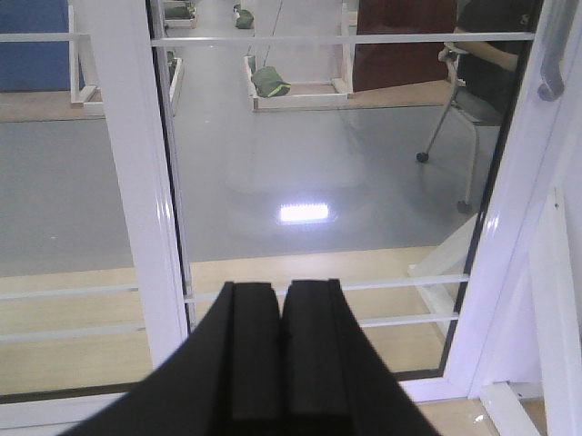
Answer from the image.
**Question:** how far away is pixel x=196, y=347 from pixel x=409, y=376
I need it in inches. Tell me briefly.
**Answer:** Looks like 42.2 inches.

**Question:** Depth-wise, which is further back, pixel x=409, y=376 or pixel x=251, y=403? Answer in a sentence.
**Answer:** Pixel x=409, y=376 lies farther out.

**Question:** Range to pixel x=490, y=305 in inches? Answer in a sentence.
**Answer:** Pixel x=490, y=305 sits about 36.5 inches away.

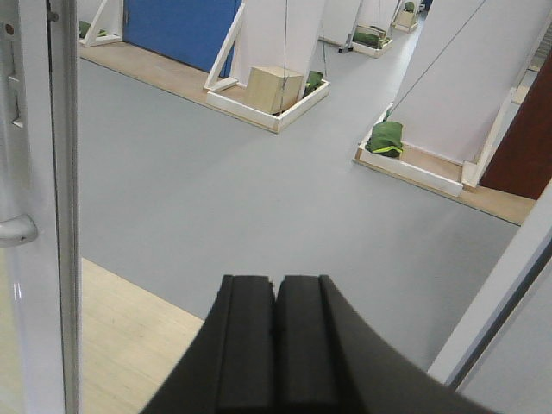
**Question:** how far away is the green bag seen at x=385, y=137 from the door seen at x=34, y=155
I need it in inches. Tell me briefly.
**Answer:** Looks like 93.9 inches.

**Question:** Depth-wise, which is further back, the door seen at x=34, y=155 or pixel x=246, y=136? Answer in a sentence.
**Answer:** Pixel x=246, y=136 lies farther out.

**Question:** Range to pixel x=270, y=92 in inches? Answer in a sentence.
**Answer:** Pixel x=270, y=92 sits about 107.2 inches away.

